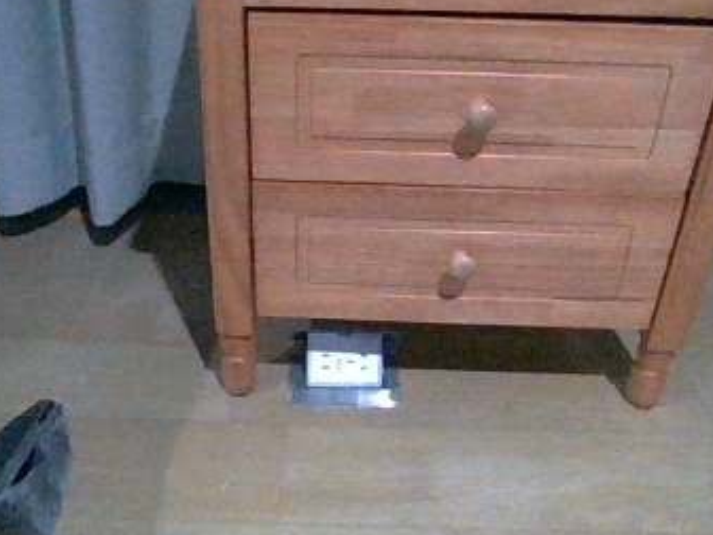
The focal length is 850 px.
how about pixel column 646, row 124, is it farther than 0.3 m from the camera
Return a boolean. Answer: True
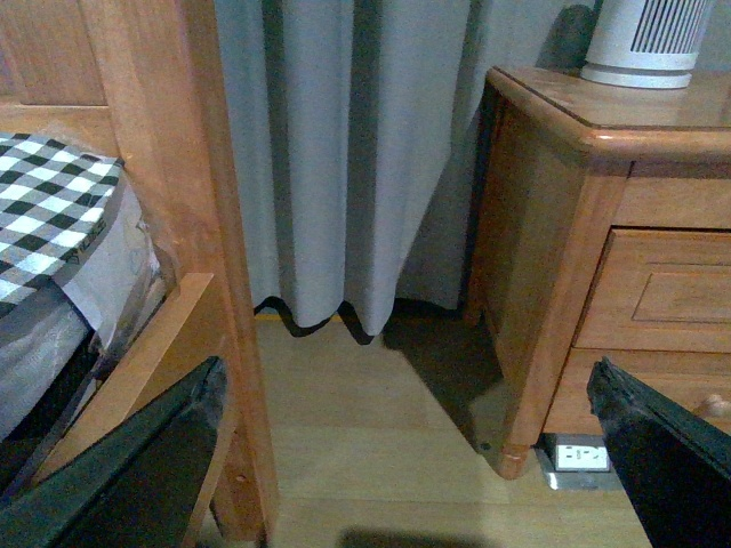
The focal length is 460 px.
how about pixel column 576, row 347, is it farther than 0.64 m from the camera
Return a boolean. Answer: False
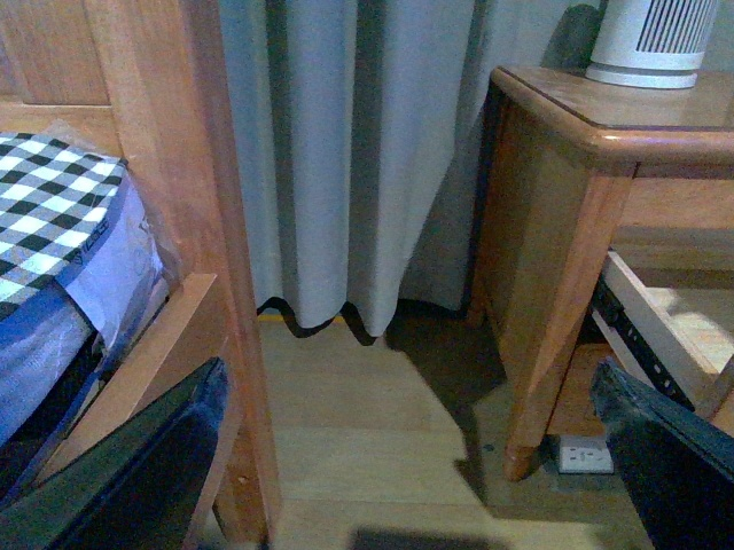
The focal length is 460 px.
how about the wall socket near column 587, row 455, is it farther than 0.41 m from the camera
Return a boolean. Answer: True
